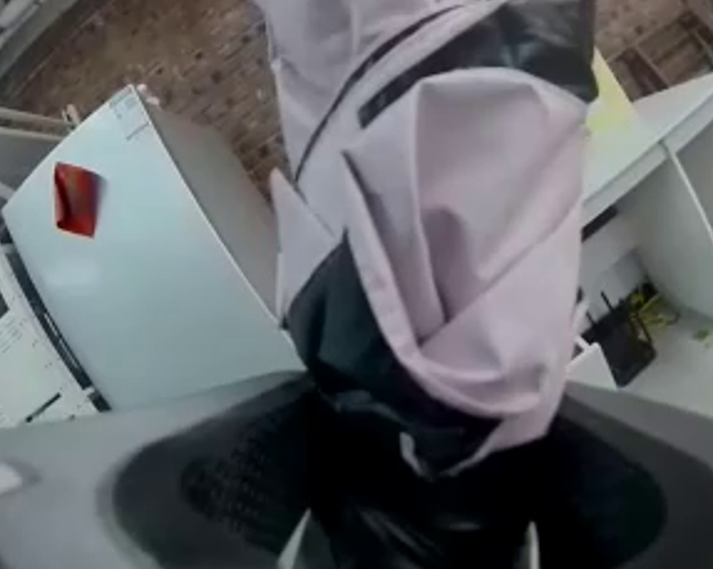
Question: Can you tell me which is farther away, pixel (644, 90) or pixel (242, 301)? Answer in a sentence.
Answer: Pixel (644, 90) is the farther one.

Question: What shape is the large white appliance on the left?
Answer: Boxy and rectangular

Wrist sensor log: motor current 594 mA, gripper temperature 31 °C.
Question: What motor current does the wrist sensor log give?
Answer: 594 mA

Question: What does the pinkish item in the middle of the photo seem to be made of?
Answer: It seems to be made of fabric.

Question: Which is further off, pixel (480, 63) or pixel (162, 88)? Tell me briefly.
Answer: Looks like pixel (162, 88).

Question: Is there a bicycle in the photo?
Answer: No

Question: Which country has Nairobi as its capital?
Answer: Kenya

Question: Pixel (115, 331) closer than pixel (510, 16)?
Answer: No.

Question: Work out whether the spot at (433, 182) or pixel (242, 224) is the more distant one. Answer in a sentence.
Answer: The more distant is pixel (242, 224).

